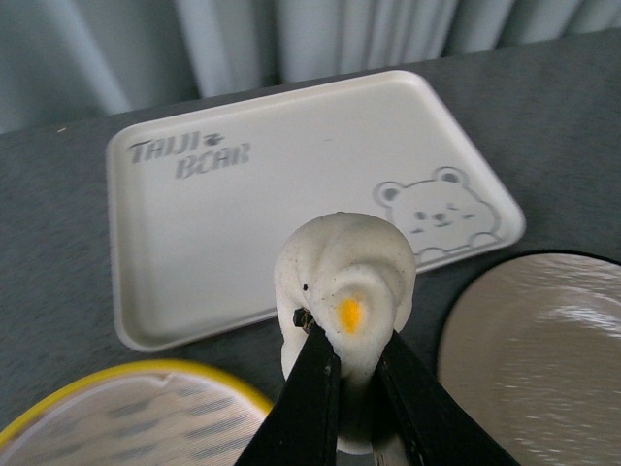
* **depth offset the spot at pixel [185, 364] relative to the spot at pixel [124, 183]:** -6.1 inches.
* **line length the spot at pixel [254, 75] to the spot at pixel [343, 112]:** 5.0 inches.
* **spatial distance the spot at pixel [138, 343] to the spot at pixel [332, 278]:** 10.3 inches.
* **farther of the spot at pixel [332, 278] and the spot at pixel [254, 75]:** The spot at pixel [254, 75].
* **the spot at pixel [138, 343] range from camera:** 11.6 inches.
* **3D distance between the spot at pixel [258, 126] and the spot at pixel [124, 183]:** 6.5 inches.
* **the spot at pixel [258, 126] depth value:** 18.4 inches.
